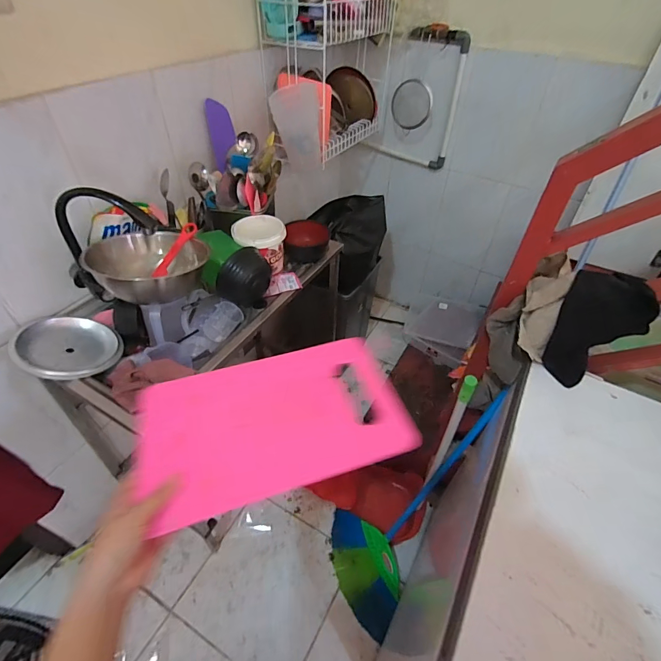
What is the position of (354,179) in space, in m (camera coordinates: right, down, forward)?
(0.115, -0.708, 1.764)

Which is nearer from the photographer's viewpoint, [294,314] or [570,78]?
[570,78]

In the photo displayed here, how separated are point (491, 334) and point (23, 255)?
3.108 ft

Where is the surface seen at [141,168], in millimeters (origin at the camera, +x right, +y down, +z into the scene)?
(-435, -376, 881)

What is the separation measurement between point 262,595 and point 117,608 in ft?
3.268

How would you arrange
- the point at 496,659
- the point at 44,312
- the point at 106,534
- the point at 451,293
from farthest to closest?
the point at 451,293 → the point at 44,312 → the point at 496,659 → the point at 106,534

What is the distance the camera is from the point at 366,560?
1.139m

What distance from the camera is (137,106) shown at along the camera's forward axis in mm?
830

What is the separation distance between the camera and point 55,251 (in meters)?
0.799

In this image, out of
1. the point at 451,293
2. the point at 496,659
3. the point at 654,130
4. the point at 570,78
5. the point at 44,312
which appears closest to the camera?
the point at 496,659

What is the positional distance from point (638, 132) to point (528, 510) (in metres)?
0.537

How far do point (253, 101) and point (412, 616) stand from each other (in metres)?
1.559

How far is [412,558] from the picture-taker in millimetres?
1156

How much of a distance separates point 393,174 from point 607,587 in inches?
61.24

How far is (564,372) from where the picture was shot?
0.662 meters

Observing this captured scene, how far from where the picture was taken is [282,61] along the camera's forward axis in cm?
111.4

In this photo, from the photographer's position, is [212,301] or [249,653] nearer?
[212,301]

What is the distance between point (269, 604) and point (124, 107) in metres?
1.352

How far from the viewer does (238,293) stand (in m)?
0.874

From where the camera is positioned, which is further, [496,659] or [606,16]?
[606,16]

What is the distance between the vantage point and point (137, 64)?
0.798 meters

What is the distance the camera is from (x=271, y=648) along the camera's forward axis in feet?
3.409

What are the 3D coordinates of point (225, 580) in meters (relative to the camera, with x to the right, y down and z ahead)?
(-0.323, 0.776, 1.154)
